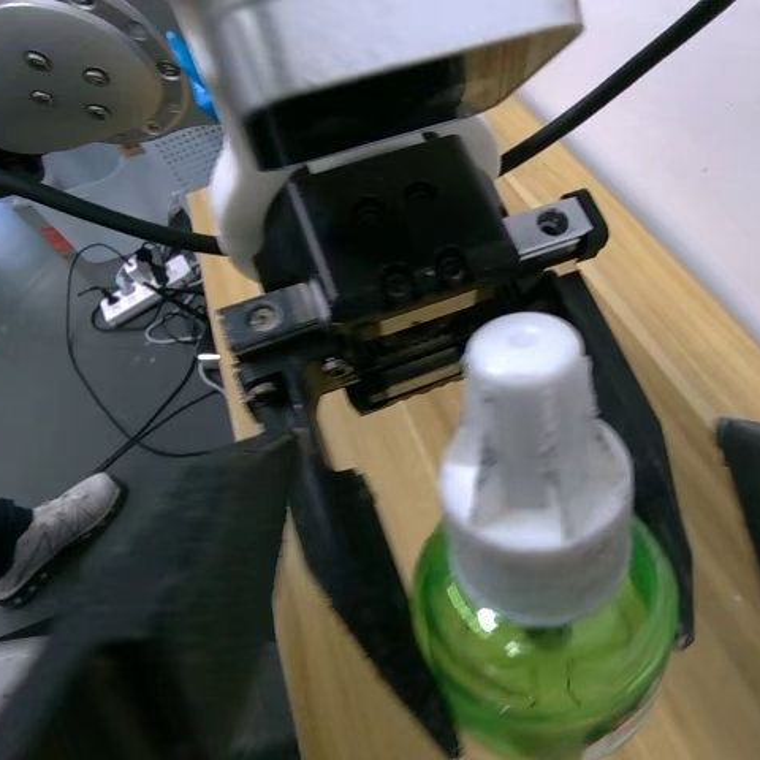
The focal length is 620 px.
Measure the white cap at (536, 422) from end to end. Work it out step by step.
Real size ≈ 4.6 cm
Endpoints: (536, 312), (536, 626)
Apparent size = 626 - 312 = 314 px
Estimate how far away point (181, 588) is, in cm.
6.8
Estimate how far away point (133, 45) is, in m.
0.156
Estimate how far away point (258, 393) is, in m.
0.122
